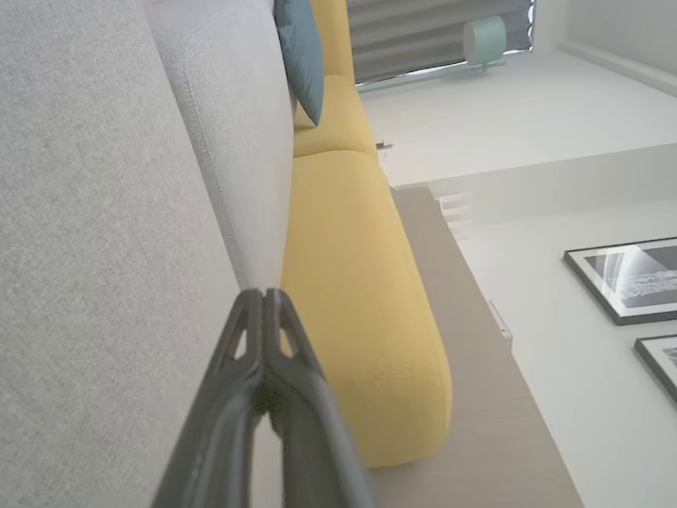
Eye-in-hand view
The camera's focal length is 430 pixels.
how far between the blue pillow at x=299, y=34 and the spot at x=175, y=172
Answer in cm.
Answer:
142.0 centimeters
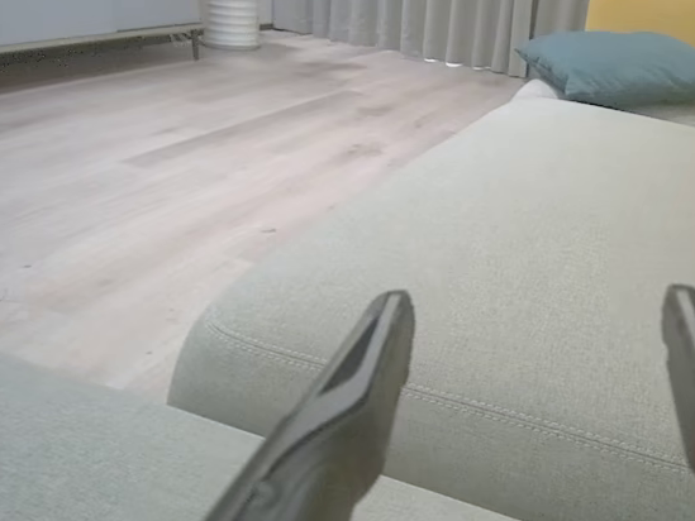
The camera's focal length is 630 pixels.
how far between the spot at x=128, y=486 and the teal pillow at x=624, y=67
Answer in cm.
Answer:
138.7 centimeters
